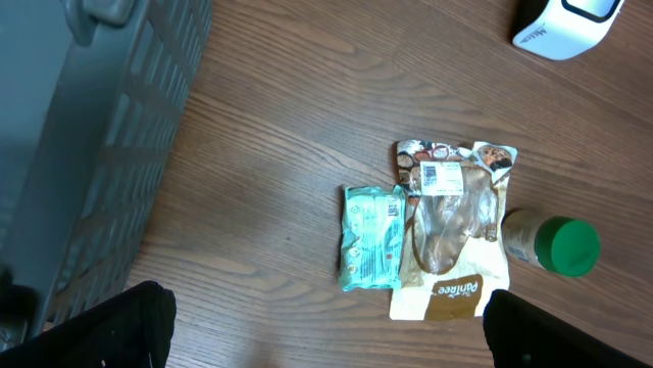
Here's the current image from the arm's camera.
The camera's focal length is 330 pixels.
[request] Which half of a mirrored copy of this photo contains the jar, left or right?
[reply] left
[request] Exchanging the pale green packet seen at (374, 205) with the jar, does the pale green packet seen at (374, 205) travel toward the image's left or right side?
[reply] right
[request] Which way, right or left, should a helper shove the pale green packet seen at (374, 205), as seen by the camera, so the gap between it and the gripper shrinks?
[reply] left
